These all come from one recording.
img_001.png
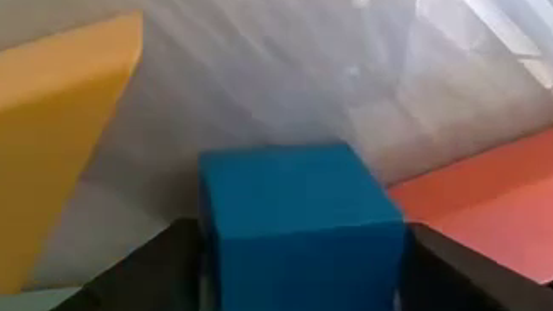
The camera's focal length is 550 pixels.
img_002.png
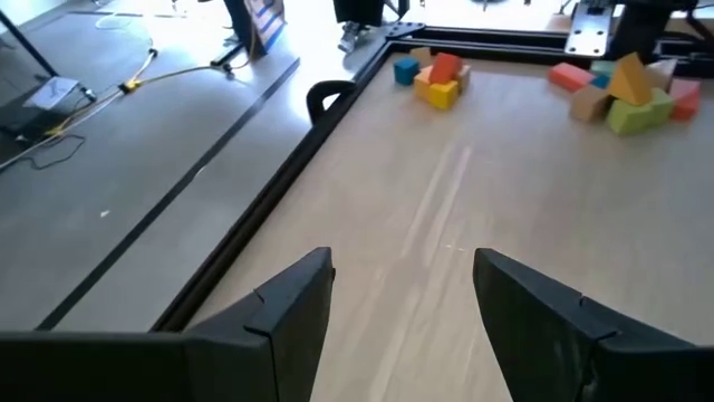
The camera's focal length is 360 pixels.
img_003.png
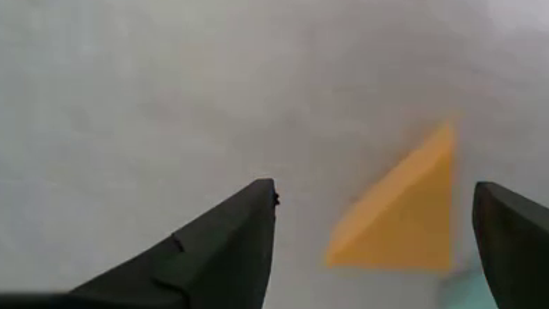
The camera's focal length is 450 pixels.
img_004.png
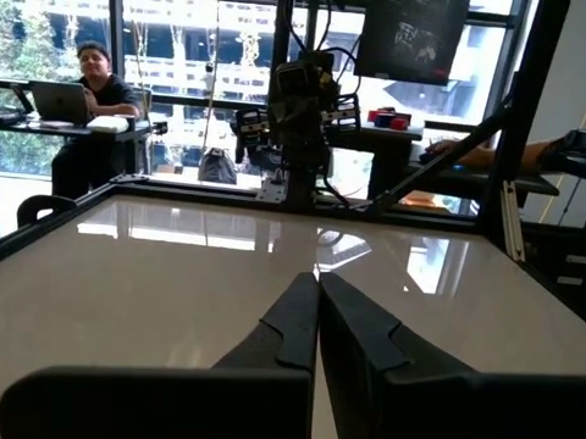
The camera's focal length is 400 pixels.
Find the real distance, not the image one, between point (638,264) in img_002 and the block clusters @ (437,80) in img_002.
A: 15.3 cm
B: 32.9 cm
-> B
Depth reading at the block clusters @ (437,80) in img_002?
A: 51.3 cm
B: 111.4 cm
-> A
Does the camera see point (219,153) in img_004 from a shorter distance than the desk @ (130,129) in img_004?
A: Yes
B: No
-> B
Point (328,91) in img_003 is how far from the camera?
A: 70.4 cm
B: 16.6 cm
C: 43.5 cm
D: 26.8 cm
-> B
